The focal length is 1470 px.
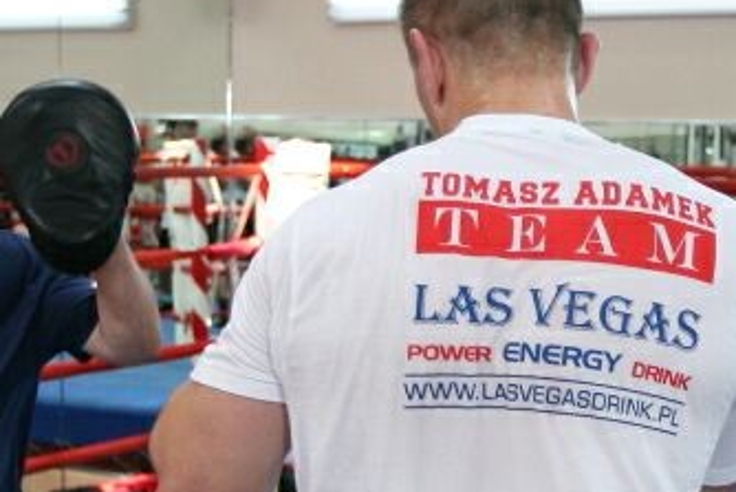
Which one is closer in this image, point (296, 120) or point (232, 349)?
point (232, 349)

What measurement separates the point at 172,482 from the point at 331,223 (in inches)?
10.0

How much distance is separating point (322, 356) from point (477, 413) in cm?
13

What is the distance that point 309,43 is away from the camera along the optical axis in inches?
236

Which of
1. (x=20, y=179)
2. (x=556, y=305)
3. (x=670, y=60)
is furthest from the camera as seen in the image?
(x=670, y=60)

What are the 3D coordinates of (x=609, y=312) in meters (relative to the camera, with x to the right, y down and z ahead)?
(0.19, 0.05, 1.17)

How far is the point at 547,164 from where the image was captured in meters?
1.18

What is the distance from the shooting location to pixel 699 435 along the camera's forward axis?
1.22 meters

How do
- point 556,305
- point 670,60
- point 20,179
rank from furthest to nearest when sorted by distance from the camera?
1. point 670,60
2. point 20,179
3. point 556,305

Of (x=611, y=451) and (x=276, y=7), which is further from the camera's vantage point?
(x=276, y=7)

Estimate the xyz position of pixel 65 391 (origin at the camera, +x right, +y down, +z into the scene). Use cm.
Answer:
(-122, 59, 586)

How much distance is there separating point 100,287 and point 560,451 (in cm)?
98

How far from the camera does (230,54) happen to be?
615 cm

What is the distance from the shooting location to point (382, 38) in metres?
5.84

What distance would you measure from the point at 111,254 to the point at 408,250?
851mm

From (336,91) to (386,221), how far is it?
15.9ft

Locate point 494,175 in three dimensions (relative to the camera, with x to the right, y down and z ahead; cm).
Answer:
(10, -6, 117)

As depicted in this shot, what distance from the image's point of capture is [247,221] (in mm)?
6018

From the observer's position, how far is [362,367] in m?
1.16

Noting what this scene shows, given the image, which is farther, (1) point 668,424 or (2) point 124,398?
(2) point 124,398

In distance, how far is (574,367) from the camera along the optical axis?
45.4 inches

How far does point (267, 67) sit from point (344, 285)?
5019 mm

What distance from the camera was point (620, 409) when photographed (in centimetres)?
116
